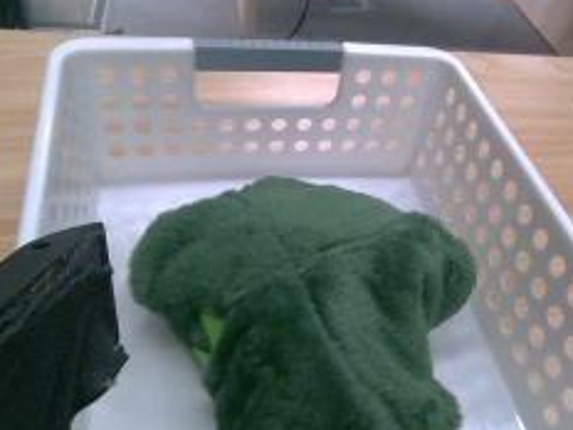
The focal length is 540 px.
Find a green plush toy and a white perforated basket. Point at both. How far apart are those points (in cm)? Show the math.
Green plush toy: pixel (317, 334), depth ~ 18.5 cm
White perforated basket: pixel (527, 208), depth ~ 24.3 cm
Gap across the image ~ 10.6 cm
Depth gap = 24.3 - 18.5 = 5.8 cm
Distance = sqrt(gap across the image**2 + depth gap**2) = sqrt(10.6**2 + 5.8**2) = 12.1 cm
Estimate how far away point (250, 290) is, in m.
0.201
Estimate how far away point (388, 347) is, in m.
0.199
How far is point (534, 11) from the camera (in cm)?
207.7
